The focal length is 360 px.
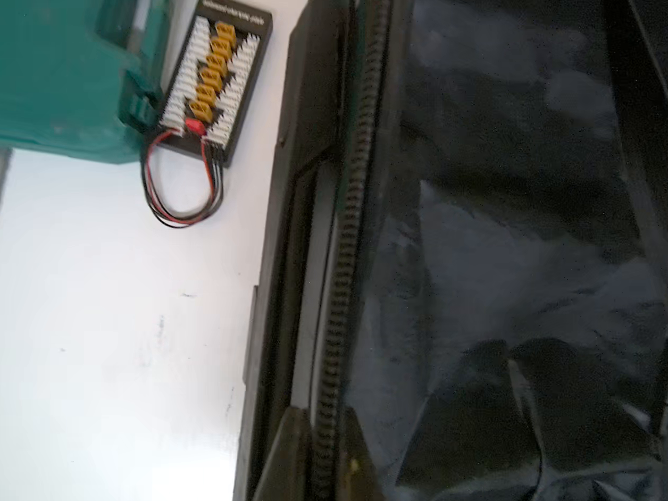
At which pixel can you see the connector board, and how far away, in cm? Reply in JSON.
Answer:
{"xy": [218, 77], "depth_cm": 29.4}

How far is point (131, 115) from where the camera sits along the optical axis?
0.264 metres

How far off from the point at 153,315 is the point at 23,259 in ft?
0.377

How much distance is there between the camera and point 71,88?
24.5 cm

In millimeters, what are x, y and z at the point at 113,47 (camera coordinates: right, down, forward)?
(-165, -143, 251)

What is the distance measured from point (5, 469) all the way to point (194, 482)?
0.144m

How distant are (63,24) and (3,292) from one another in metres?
0.205

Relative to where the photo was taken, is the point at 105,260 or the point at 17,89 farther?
the point at 105,260

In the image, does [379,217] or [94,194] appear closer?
[379,217]

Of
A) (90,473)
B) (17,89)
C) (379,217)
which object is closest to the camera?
(379,217)

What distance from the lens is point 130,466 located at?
11.34 inches

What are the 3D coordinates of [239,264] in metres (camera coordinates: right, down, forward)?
(-0.082, 0.010, 0.306)

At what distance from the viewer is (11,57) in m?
0.240

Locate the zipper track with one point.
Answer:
(356,182)

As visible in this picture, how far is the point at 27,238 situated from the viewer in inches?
11.29

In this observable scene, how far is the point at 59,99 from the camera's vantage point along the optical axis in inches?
9.57

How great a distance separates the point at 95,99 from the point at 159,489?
28.4cm

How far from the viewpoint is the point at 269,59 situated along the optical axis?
320 mm

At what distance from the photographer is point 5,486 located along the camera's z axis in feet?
0.909
